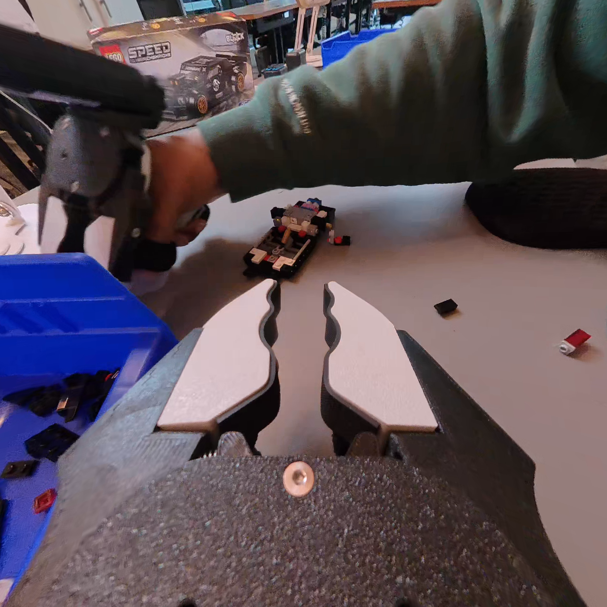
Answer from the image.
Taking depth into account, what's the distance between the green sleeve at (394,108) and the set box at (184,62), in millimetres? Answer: 485 millimetres
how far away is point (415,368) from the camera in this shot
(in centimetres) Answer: 7.8 centimetres
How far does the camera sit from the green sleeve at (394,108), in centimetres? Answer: 20.0 centimetres
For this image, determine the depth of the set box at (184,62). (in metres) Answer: 0.464 metres
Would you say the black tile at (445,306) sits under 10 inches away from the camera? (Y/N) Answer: Y
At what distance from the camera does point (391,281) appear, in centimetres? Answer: 23.0 centimetres
